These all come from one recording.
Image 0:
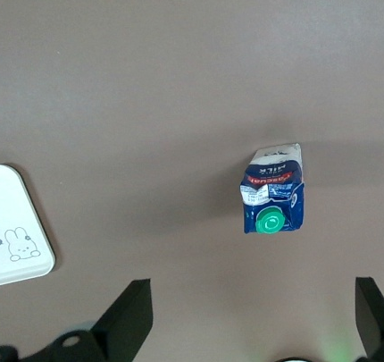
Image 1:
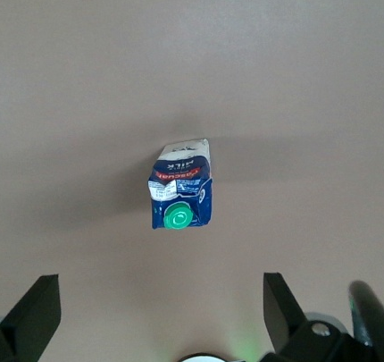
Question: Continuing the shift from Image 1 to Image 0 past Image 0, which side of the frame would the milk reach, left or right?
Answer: Right.

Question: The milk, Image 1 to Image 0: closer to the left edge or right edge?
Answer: Right edge.

